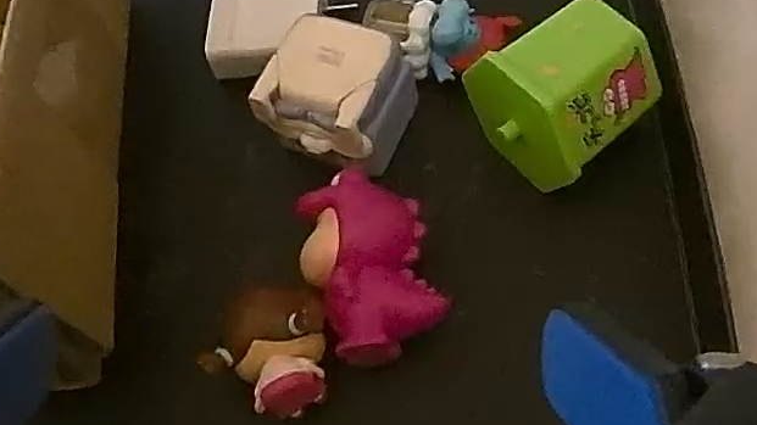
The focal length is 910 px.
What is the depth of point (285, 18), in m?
0.36
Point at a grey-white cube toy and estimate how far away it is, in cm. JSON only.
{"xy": [335, 95], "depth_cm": 30.3}
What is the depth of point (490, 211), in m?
0.31
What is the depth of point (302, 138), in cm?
32.2
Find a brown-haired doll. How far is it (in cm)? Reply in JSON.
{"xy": [274, 345], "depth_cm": 27.1}
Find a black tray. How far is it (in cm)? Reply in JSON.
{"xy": [664, 71], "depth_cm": 30.0}
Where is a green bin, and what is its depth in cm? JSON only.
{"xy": [561, 89], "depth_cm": 27.5}
